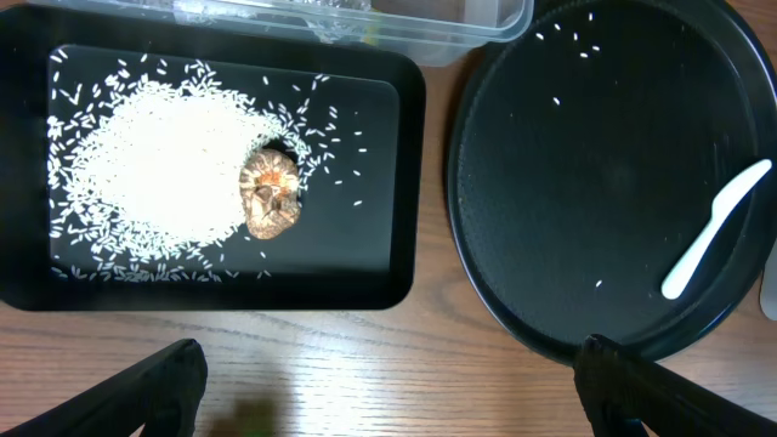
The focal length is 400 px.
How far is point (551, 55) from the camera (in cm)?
34.4
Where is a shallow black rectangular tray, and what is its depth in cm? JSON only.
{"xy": [341, 259], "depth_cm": 32.3}
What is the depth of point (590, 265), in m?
0.373
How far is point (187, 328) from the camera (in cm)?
30.2
